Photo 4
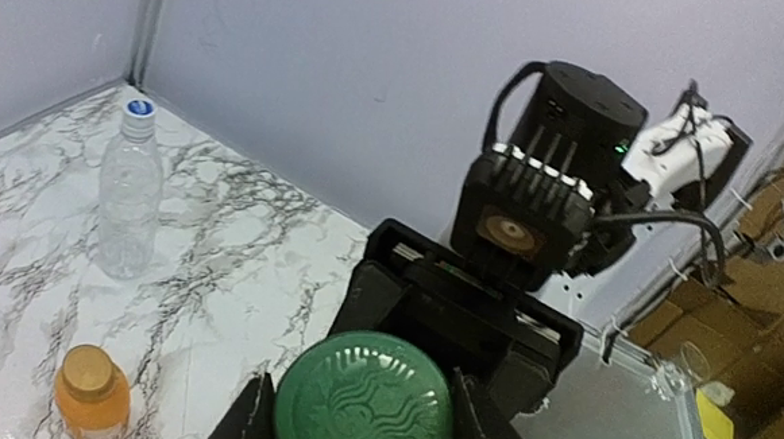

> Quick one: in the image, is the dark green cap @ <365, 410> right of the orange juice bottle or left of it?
Right.
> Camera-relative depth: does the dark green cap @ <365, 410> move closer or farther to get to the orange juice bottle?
Farther.
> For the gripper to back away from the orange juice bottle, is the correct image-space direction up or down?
Up.
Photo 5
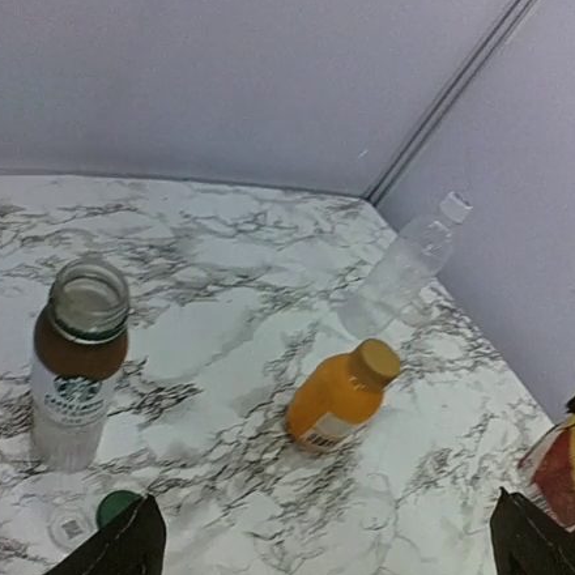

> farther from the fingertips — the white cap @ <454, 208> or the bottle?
The white cap.
